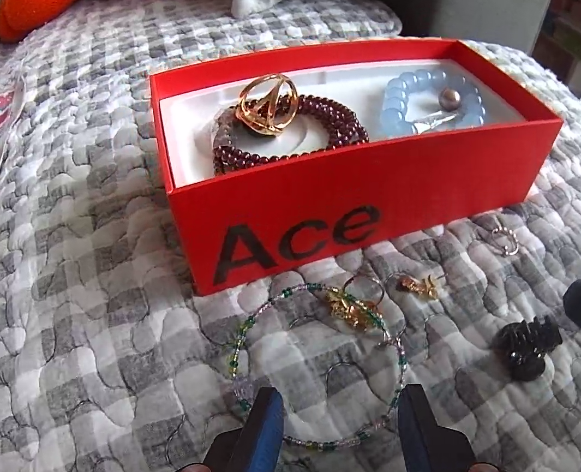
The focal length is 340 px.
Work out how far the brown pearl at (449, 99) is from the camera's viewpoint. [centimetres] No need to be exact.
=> About 19cm from the camera.
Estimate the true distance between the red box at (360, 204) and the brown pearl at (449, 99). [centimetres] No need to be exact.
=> Estimated: 9cm.
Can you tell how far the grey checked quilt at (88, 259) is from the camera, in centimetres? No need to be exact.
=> Around 18cm.
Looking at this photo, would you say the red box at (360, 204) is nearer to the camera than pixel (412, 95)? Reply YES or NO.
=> YES
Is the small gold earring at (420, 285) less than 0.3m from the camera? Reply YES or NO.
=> YES
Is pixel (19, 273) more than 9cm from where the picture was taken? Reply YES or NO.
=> YES
